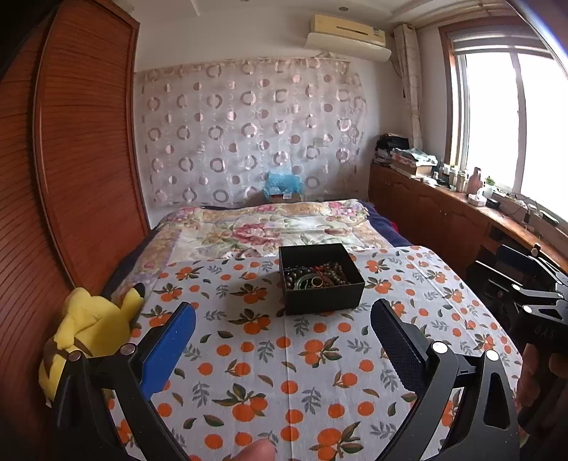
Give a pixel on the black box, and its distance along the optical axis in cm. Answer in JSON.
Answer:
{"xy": [321, 280], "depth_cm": 38.9}

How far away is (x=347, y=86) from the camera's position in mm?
1742

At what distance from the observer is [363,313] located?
34.2 cm

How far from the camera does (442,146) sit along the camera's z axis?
1515mm

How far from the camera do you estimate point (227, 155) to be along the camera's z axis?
1958 millimetres

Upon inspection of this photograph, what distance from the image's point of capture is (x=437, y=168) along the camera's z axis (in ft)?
5.06

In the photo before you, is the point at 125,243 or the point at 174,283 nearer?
the point at 174,283

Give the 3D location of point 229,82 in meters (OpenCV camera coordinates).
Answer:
(-0.503, -1.493, 1.612)

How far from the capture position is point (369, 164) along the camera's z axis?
2.19 meters

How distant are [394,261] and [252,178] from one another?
6.150 feet

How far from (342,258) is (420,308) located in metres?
0.19

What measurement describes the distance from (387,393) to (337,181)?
2.21m

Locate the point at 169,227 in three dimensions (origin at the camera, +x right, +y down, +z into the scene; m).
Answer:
(-0.712, -0.089, 1.229)

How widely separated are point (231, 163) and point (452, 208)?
1956 mm

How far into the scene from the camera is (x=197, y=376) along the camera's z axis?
0.787 feet

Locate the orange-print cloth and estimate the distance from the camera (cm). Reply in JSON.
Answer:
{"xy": [284, 355], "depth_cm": 27.8}

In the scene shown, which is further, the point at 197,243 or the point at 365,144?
the point at 365,144

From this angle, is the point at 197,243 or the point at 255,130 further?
the point at 255,130

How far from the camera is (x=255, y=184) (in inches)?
85.00
